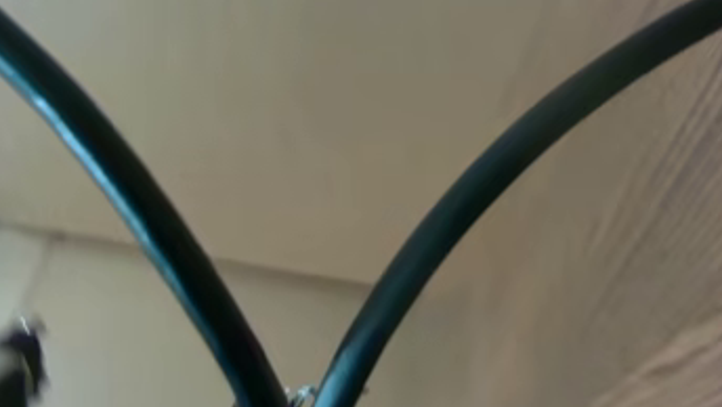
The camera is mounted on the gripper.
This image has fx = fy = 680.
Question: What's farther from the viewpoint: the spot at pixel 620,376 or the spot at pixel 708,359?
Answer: The spot at pixel 620,376

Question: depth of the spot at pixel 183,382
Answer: 1059 mm

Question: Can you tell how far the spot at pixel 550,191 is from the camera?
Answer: 600 mm

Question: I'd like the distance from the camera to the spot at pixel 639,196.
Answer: 446 mm

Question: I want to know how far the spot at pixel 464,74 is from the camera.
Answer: 746 mm

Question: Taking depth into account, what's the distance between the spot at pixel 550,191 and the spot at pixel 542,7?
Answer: 194 mm

